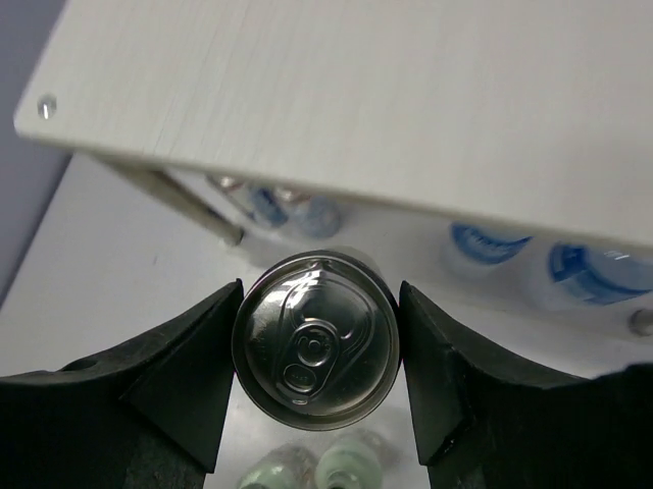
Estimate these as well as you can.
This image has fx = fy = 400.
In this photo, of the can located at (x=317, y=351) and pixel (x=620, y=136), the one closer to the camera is the can located at (x=317, y=351).
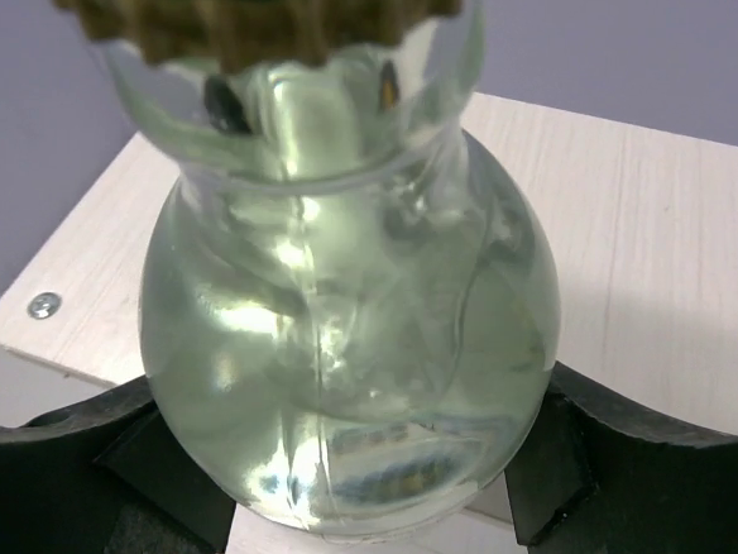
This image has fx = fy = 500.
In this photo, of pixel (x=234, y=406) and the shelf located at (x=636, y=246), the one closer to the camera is pixel (x=234, y=406).
